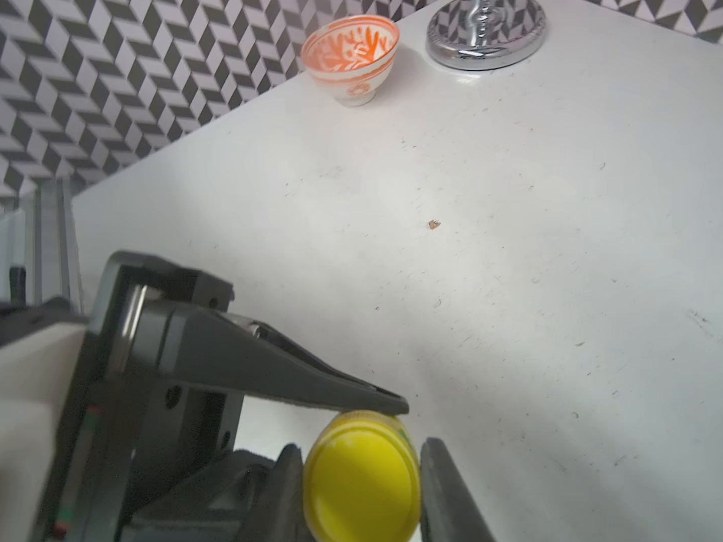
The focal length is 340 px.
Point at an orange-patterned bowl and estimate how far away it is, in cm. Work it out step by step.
Location: (349, 57)
Opposite edges: (322, 86), (387, 18)
Apparent size = √((387 - 322)² + (86 - 18)²) = 94 px
Actual size ≈ 11.6 cm
Distance = focal length · actual size / apparent size = 340 · 11.6 / 94 = 42.0 cm
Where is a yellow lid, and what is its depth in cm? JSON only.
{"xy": [357, 508], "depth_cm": 9.0}
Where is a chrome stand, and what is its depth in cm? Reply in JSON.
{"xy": [486, 39], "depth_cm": 42.4}
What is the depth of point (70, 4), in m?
0.356
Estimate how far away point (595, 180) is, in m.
0.313
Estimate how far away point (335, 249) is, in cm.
31.5
